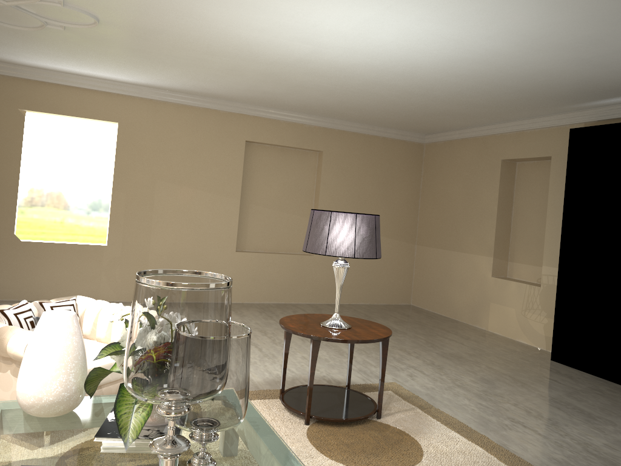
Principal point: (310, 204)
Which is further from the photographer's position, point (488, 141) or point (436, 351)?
point (488, 141)

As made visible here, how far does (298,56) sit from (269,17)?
2.67 feet

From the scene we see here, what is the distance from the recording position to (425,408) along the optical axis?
11.0 feet

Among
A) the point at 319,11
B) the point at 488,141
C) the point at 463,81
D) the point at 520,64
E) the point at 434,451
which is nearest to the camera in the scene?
the point at 434,451

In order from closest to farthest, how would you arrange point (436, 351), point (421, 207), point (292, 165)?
1. point (436, 351)
2. point (292, 165)
3. point (421, 207)

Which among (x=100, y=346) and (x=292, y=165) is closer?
(x=100, y=346)

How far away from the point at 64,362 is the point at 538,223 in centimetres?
512

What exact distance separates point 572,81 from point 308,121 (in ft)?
10.7

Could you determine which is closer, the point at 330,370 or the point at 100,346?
the point at 100,346

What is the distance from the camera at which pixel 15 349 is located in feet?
7.42

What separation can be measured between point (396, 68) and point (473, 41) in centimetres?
87

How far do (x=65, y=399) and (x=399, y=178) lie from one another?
19.1 feet

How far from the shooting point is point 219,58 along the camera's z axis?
4465mm

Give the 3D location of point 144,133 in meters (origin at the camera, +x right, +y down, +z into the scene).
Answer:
(-1.84, -0.78, 5.94)

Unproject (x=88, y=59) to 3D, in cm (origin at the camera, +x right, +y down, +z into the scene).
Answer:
(-202, -132, 489)

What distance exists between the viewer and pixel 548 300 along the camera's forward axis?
5346 millimetres

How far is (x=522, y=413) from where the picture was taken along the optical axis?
3.45 m

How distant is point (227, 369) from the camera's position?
1299 millimetres

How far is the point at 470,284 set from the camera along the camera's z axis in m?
6.39

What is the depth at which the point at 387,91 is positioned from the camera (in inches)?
201

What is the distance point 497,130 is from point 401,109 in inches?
46.9

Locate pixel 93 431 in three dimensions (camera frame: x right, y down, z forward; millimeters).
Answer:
(-2613, 2733, 6472)

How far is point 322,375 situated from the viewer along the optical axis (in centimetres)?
387
